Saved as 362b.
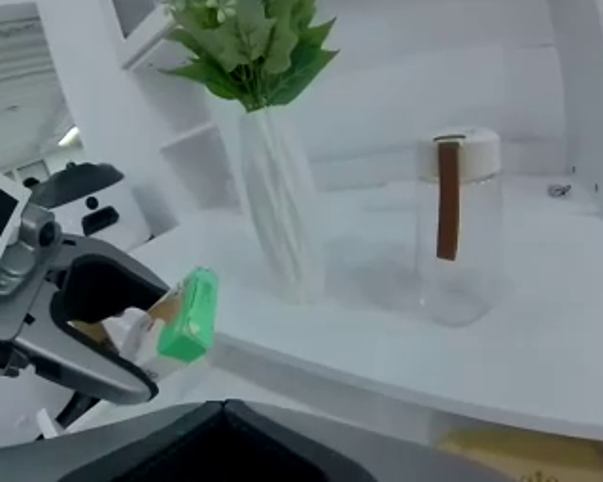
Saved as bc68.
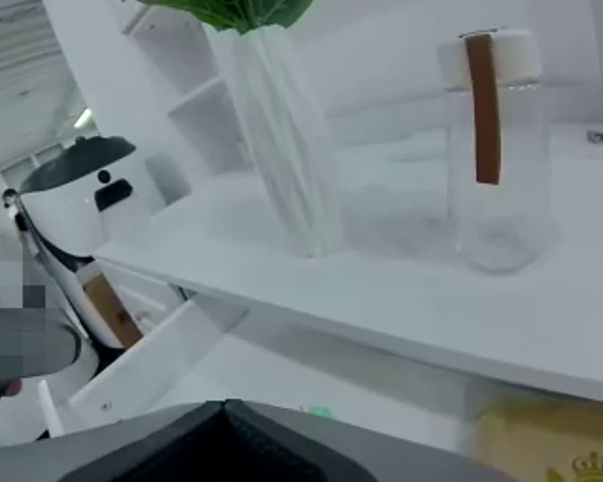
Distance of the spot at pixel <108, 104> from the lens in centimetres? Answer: About 120.9 cm.
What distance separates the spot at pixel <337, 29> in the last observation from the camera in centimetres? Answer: About 61.1 cm.
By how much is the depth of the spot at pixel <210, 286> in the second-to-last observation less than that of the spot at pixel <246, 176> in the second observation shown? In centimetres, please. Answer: 55.5 cm.
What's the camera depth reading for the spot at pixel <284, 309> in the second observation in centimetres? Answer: About 23.5 cm.
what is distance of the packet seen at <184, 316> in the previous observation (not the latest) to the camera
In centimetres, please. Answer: About 15.3 cm.
